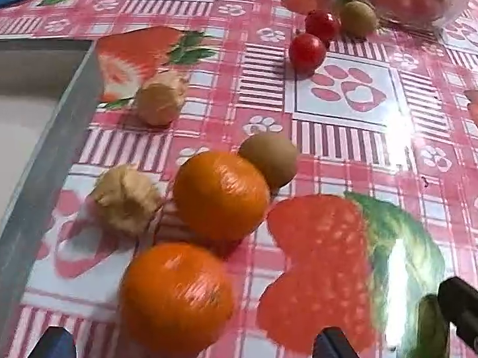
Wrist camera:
Camera-to-orange at x=176, y=294 range? No need to be exact. Tell me briefly.
Its depth is about 12 cm.
Tell me if the orange at x=176, y=294 is wider than 7 cm. Reply YES or NO.
NO
